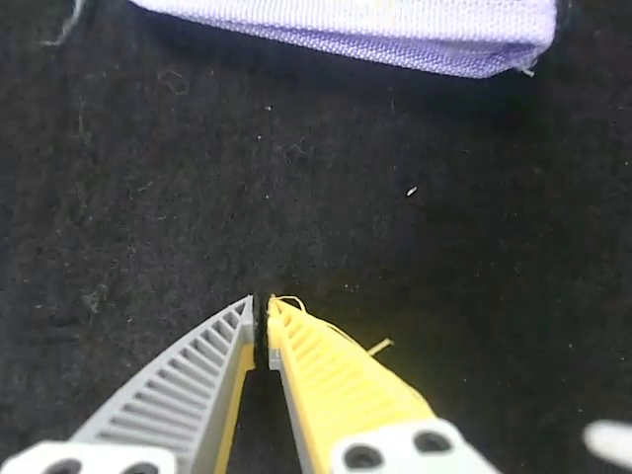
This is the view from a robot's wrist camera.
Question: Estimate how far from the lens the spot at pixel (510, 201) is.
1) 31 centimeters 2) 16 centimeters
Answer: 2)

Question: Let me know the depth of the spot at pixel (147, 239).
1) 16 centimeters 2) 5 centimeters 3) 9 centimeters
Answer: 1)

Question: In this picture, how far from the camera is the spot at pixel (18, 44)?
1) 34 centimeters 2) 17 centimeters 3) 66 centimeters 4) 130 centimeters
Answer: 2)

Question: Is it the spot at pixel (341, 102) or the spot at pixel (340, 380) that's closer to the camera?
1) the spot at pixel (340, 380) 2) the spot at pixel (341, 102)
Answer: 1)

